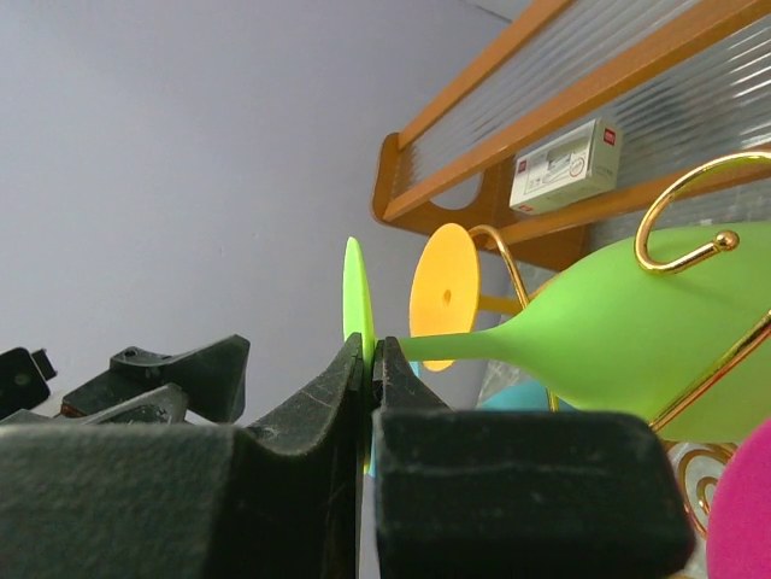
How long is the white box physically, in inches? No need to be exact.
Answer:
4
